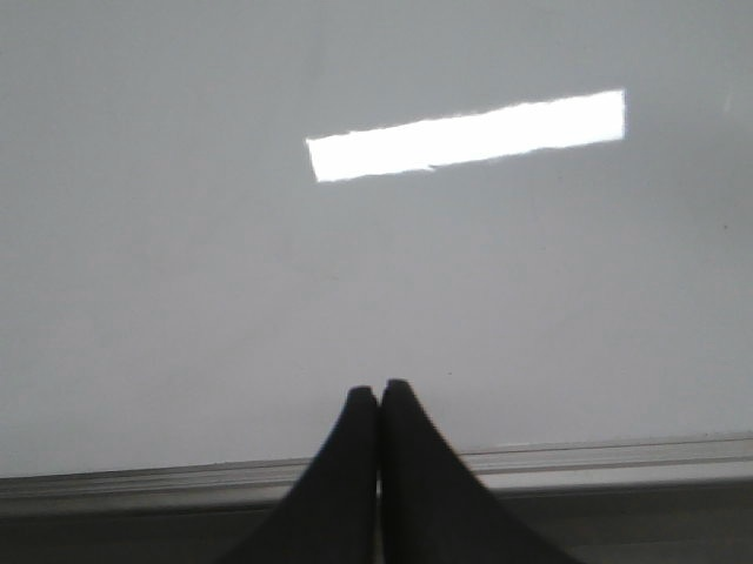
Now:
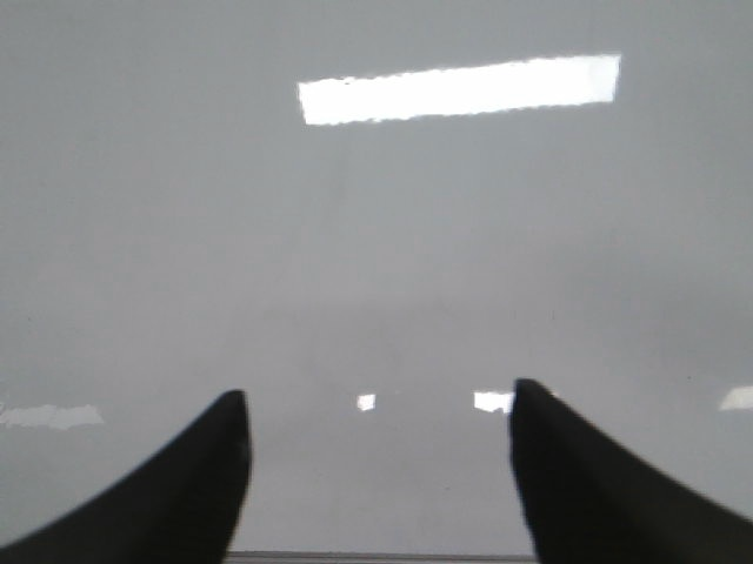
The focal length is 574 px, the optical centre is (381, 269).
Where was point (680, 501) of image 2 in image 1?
on the gripper
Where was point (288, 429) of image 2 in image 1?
[265, 320]
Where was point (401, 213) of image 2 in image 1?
[383, 81]
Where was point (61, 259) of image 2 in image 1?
[19, 161]
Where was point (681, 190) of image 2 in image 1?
[691, 30]
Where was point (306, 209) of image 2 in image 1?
[279, 87]
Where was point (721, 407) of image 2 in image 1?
out of view
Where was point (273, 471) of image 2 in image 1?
[248, 369]
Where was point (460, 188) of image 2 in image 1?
[446, 50]
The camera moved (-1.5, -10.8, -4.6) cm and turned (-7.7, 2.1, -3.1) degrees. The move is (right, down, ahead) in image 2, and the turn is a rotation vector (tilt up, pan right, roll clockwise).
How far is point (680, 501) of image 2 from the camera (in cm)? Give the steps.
Same point in image 1: it moves with the camera, so can't triangulate
Estimated depth ≈ 7.4 cm
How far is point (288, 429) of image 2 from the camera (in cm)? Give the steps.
Same point in image 1: (265, 320)
Lens distortion: small
With the camera's turn undone = (265, 320) rotated by (7.7, -2.1, 3.1) degrees = (243, 236)
Disparity in y = 236 − 429 = -193 px
Pixels from centre = 236 − 269 = -33 px
Depth = (focal length × move down − pixels from centre × move ahead) / disparity = (574 × (-10.8) − (-33) × (-4.6)) / (-193) = (-6199.2 − 151.8) / (-193) = -6351 / (-193) = 32.9 cm
